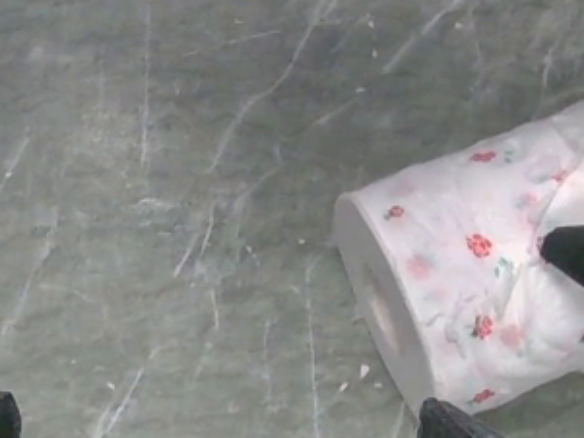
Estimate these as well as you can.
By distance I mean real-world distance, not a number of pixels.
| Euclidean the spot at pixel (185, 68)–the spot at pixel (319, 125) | 7.4cm |
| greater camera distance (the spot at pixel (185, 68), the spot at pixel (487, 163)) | the spot at pixel (185, 68) |
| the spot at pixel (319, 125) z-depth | 39.8cm |
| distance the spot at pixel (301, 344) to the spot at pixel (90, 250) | 11.6cm |
